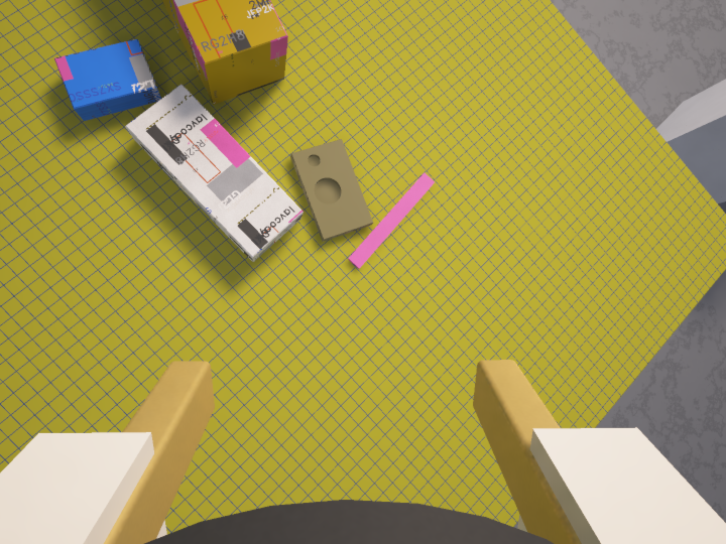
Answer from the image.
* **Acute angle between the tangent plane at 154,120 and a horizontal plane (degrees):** 0
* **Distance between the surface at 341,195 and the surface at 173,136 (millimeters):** 137
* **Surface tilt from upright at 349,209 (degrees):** 90
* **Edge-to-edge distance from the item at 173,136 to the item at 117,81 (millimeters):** 12
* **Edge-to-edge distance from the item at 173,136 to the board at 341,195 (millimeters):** 11
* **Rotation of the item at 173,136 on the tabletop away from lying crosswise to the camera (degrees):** 45
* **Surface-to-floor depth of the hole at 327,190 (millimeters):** 4
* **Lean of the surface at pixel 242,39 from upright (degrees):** 90
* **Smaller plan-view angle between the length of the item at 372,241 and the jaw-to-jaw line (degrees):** 49
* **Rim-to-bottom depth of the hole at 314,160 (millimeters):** 3
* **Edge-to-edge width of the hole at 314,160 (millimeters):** 11
